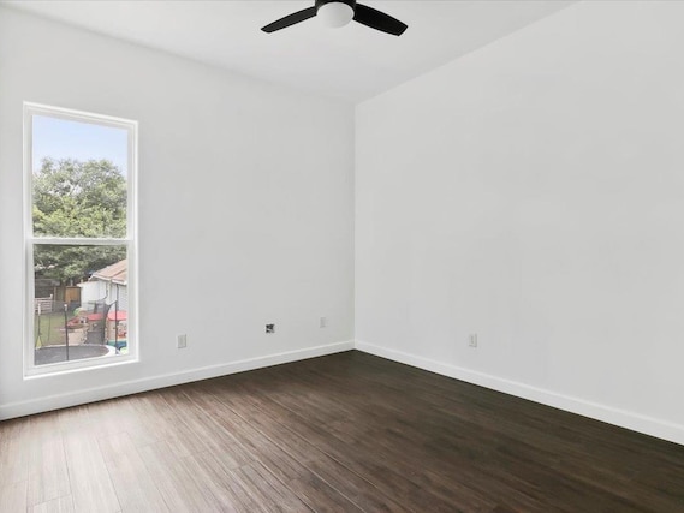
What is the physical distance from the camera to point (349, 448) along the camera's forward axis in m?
2.55

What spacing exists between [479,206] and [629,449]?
82.4 inches

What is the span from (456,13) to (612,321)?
8.24 feet

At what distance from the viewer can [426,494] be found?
208cm

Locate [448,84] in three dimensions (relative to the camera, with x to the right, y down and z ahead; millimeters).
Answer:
(1022, -1648, 4006)

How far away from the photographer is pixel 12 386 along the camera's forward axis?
2914 millimetres

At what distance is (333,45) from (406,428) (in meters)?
3.16

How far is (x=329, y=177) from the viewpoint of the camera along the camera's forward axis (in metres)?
4.85

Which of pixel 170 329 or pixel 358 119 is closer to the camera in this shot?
pixel 170 329

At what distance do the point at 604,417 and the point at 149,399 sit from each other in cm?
343

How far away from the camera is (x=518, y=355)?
3.48 meters

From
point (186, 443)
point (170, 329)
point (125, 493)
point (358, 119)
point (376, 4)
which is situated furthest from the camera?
point (358, 119)

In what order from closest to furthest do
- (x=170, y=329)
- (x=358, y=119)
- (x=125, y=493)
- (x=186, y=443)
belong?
(x=125, y=493) < (x=186, y=443) < (x=170, y=329) < (x=358, y=119)

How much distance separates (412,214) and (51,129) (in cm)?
329

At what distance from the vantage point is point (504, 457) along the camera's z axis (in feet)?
8.07

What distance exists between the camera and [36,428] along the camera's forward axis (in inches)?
109

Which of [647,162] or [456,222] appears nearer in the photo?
[647,162]

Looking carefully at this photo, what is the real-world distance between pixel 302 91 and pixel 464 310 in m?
2.90

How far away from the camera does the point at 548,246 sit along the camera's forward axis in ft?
10.8

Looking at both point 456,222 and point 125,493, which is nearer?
point 125,493

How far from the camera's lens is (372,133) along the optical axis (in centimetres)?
486

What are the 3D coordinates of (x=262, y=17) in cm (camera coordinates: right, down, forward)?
(-61, -183, 315)

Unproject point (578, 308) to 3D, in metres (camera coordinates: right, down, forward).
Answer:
(1.75, 0.38, 3.12)
